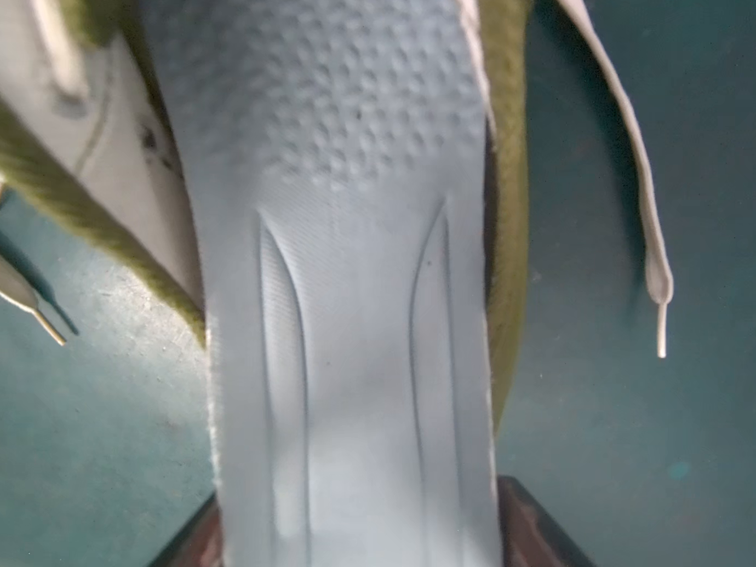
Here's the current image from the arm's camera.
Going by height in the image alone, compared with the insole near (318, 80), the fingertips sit lower.
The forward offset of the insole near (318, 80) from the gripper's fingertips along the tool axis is 0.019 m.
